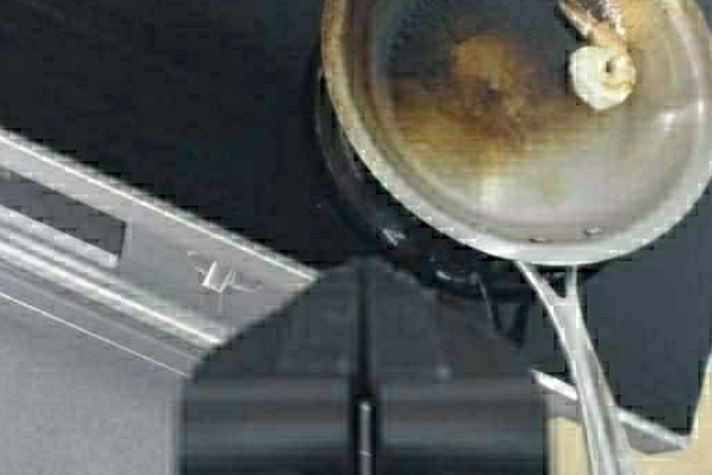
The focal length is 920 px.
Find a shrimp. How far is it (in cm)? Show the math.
Pixel: (603, 72)
Endpoints: (569, 56), (626, 48)
Apparent size = √((626 − 569)² + (56 − 48)²) = 58 px
True size ≈ 3.2 cm
Distance = focal length × true size ÷ apparent size = 920 × 3.2 ÷ 58 = 50.8 cm
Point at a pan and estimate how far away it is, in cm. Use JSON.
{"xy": [523, 75], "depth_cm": 48.9}
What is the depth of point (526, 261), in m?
0.438
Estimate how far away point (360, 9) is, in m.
0.453
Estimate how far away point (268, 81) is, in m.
0.447
